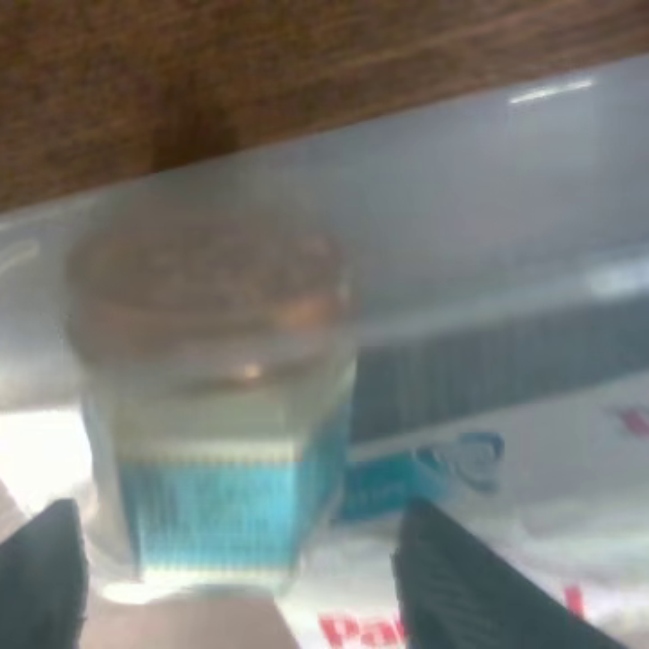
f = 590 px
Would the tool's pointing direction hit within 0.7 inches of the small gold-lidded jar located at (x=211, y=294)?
no

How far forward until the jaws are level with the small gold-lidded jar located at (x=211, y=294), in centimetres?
The small gold-lidded jar located at (x=211, y=294): 3.4 centimetres.

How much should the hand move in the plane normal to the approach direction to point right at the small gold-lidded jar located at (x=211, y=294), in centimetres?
Move the gripper 0.6 centimetres left and 2.8 centimetres up.

